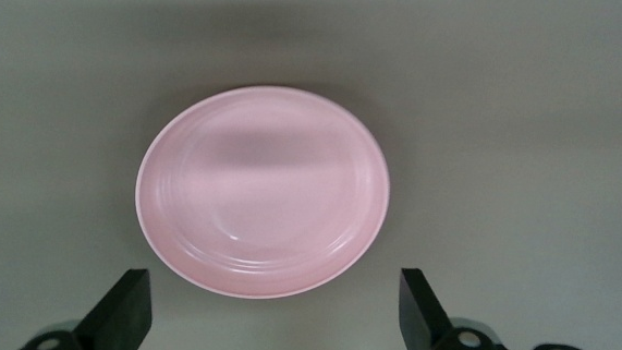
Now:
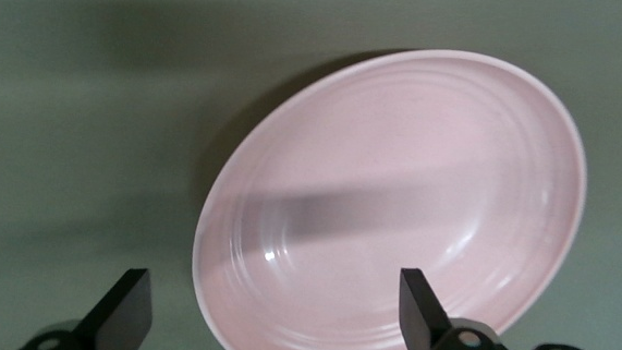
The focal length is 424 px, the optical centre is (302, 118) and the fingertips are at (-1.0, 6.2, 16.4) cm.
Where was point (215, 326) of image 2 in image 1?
[145, 228]
